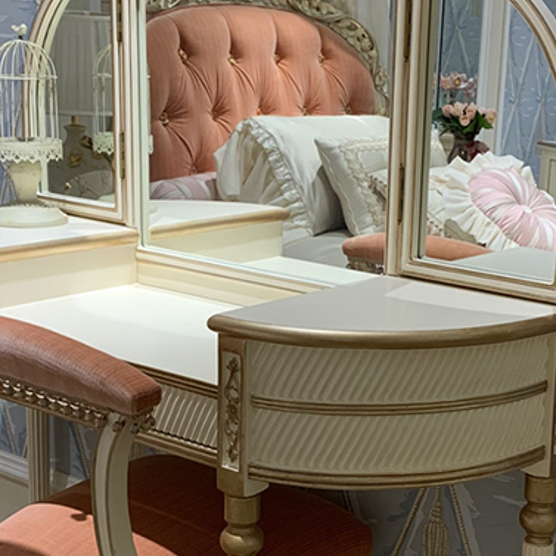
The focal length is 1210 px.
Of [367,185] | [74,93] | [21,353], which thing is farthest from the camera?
[74,93]

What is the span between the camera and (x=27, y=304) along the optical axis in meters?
2.28

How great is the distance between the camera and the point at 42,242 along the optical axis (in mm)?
2264

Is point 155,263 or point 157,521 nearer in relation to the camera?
point 157,521

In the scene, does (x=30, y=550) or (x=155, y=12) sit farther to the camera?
(x=155, y=12)

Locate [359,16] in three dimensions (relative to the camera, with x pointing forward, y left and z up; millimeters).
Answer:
(1984, -132, 421)

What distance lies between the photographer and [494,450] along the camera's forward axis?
5.63ft

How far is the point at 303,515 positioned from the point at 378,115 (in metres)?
0.67

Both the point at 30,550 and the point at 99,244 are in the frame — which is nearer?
the point at 30,550

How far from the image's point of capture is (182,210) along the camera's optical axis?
91.0 inches

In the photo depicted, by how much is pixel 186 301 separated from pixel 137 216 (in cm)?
22

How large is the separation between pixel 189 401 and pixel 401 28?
0.67 meters

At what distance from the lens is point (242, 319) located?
5.40 ft

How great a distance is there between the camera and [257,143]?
2.16m

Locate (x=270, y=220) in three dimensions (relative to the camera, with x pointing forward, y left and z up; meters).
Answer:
(2.15, 0.01, 0.10)

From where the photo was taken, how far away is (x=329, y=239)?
6.83 feet

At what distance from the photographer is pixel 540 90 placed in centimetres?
180

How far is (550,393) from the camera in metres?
1.78

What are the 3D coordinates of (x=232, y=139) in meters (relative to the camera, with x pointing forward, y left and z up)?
(2.20, 0.08, 0.25)

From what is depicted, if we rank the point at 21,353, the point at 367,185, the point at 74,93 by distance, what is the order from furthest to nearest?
the point at 74,93 → the point at 367,185 → the point at 21,353

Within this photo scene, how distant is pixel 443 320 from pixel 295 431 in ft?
0.87

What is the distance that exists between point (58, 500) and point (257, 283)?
1.71ft

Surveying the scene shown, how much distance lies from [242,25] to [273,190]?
0.29 m
